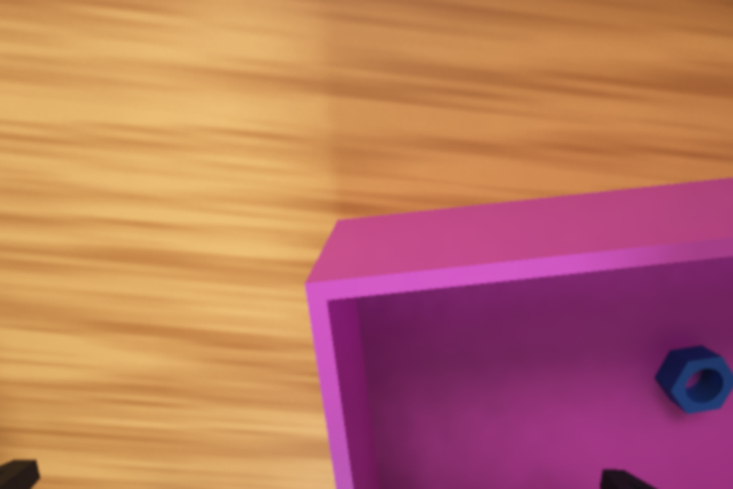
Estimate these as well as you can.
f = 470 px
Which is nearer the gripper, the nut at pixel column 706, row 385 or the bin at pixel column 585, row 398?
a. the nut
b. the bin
b
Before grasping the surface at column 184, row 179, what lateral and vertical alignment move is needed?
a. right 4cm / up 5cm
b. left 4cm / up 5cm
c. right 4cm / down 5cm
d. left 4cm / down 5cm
b
